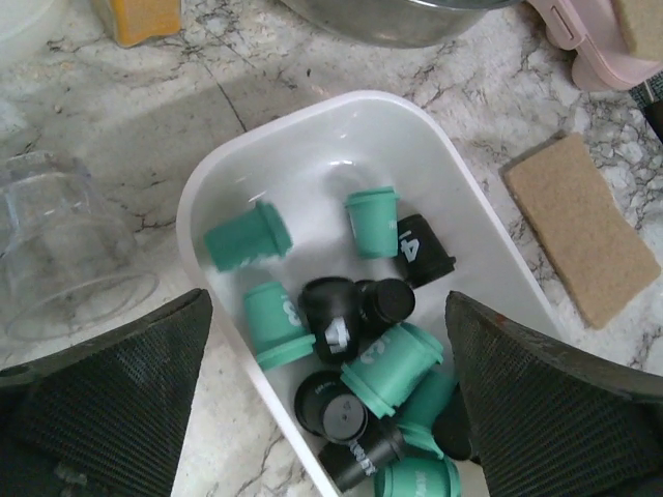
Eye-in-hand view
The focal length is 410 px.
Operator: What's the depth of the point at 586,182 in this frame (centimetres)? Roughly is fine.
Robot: 35
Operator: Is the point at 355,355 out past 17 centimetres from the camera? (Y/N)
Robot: Y.
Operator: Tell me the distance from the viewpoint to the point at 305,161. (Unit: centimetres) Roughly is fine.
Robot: 26
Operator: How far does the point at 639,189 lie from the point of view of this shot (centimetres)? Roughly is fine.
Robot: 39
